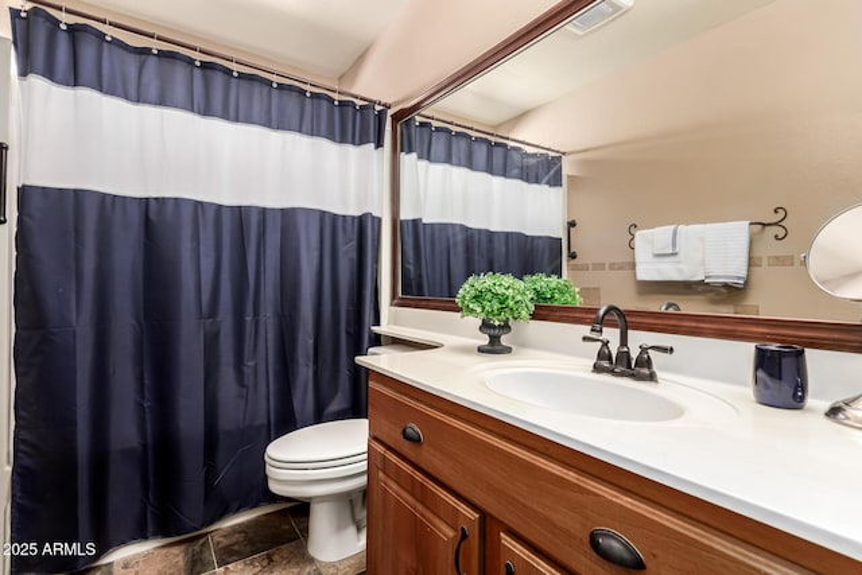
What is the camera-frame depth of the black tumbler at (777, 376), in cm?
72.6
